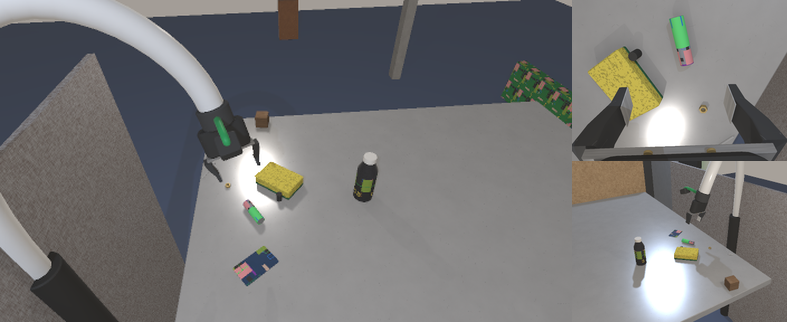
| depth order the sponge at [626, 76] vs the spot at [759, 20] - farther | The sponge at [626, 76] |
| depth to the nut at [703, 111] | 11.6 in |
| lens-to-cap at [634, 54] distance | 10.0 in |
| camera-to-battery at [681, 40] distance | 9.2 in |
